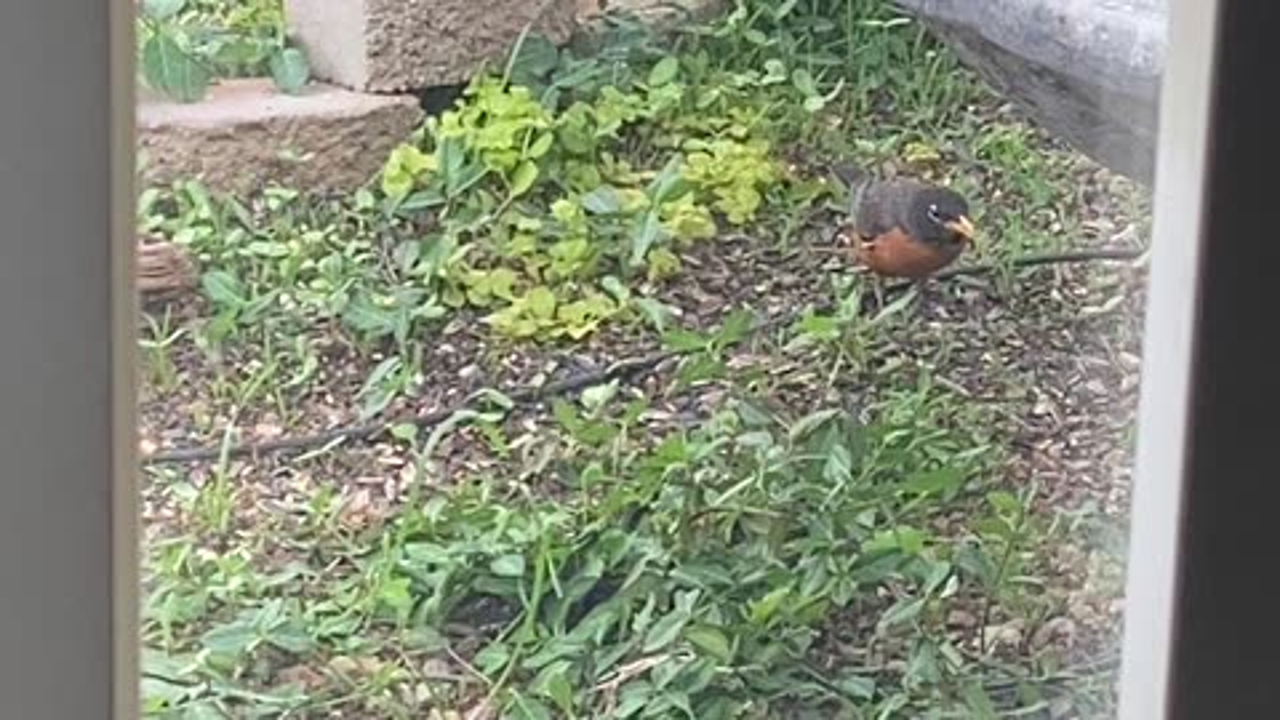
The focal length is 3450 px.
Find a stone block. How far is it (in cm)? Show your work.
Position in the image: (273, 137)
Edge pixels: (137, 140), (412, 132)
Apparent size = sqrt((412 - 137)^2 + (140 - 132)^2) = 275 px
Real size: about 33.1 cm
Depth = focal length * real size / apparent size = 3450 * 33.1 / 275 = 415.3 cm
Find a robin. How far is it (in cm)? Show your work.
Position in the image: (905, 225)
Edge pixels: (833, 169), (964, 249)
Apparent size = sqrt((964 - 833)^2 + (249 - 169)^2) = 153 px
Real size: about 19.8 cm
Depth = focal length * real size / apparent size = 3450 * 19.8 / 153 = 446.5 cm
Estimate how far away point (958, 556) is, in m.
4.564
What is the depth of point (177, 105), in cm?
407.2
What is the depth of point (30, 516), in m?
3.965
